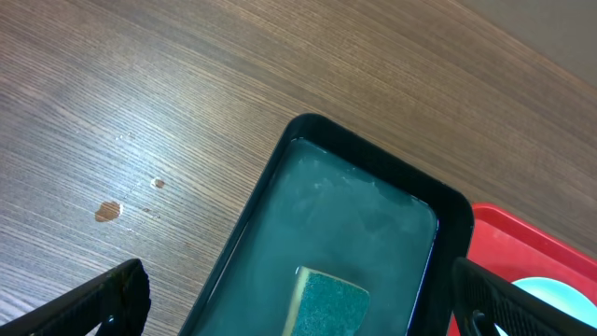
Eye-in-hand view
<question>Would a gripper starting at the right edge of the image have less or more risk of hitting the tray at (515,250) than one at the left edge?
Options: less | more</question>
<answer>more</answer>
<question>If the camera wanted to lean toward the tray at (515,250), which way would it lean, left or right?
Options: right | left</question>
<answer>right</answer>
